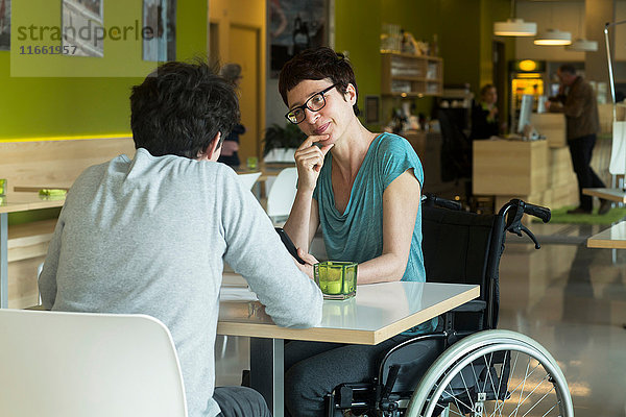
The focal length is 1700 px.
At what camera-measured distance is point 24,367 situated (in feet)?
9.70

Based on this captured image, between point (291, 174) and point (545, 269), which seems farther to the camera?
point (545, 269)

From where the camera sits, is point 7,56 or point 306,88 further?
point 7,56

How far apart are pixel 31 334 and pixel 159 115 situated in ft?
2.21

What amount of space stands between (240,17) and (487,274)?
15584mm

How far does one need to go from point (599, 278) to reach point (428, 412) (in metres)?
8.74

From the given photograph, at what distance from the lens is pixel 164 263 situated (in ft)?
10.2

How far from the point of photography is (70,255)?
3.23 metres

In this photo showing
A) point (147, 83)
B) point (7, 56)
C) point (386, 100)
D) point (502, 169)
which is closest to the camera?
point (147, 83)

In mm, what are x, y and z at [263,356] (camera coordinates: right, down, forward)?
(-114, 338, 3895)

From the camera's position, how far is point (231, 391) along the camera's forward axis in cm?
365

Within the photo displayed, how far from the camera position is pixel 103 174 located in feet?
11.0

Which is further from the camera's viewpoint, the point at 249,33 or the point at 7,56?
the point at 249,33

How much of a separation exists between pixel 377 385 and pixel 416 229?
0.75 metres

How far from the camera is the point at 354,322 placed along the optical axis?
139 inches

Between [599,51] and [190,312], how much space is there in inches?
944

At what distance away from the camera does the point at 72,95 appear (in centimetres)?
1174

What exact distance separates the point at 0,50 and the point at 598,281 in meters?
4.62

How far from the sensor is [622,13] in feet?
92.6

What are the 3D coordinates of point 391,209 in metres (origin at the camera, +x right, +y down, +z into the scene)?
(0.21, 0.00, 4.59)

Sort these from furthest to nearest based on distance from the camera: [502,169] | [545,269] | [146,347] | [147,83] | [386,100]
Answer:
1. [386,100]
2. [502,169]
3. [545,269]
4. [147,83]
5. [146,347]

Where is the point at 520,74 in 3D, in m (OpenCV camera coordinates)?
(4.35, -2.82, 35.72)

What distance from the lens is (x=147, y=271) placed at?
122 inches
